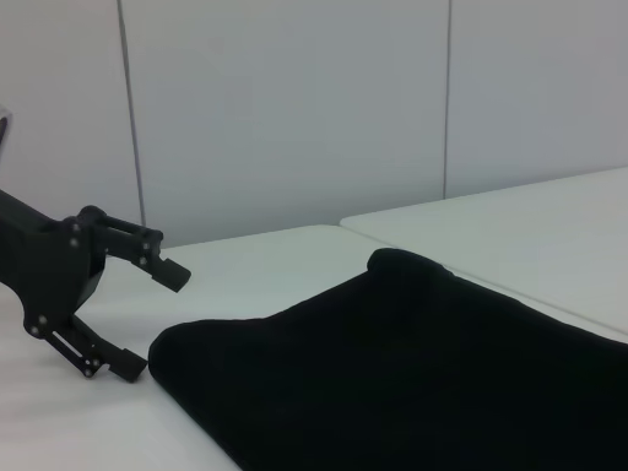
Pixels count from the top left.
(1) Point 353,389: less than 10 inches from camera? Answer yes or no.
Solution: No.
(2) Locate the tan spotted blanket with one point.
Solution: I can't find the tan spotted blanket in this picture.
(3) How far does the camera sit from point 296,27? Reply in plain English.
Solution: The estimated depth of point 296,27 from the camera is 31.6 inches.
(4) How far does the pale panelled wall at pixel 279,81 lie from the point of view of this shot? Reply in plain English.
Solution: The pale panelled wall at pixel 279,81 sits 31.9 inches from the camera.
